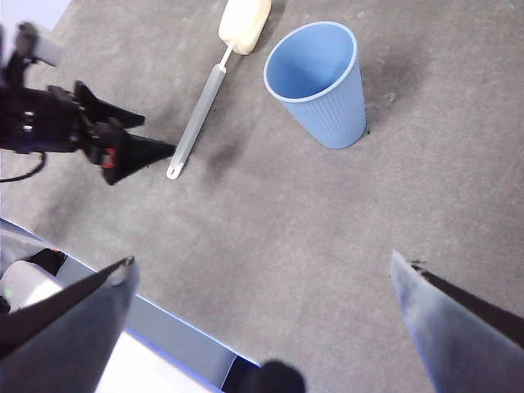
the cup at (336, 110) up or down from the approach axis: Up
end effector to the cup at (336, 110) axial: 21.0 centimeters
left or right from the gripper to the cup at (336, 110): Right
